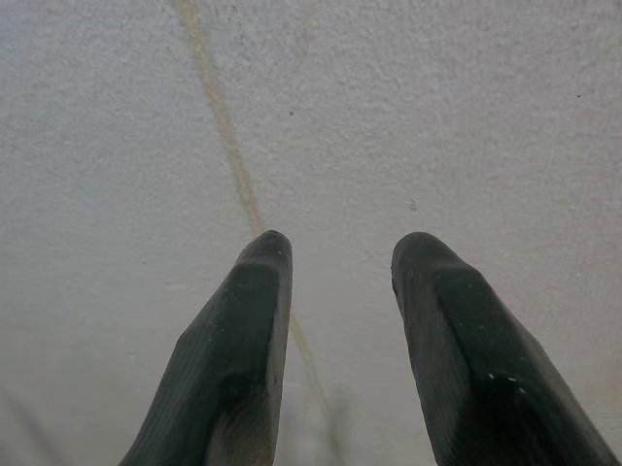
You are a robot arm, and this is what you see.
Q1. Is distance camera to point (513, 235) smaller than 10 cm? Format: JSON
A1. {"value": false}

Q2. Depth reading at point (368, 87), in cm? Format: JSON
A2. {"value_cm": 15.7}

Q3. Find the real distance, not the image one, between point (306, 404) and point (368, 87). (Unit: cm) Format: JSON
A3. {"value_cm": 28.0}

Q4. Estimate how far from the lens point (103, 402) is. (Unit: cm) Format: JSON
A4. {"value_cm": 40.4}

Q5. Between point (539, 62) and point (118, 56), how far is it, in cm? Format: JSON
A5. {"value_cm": 16.4}

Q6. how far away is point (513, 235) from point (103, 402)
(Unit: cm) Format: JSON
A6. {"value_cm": 41.7}

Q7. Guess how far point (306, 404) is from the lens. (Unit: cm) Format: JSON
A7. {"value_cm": 34.1}

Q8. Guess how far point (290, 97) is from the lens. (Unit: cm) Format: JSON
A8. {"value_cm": 16.5}

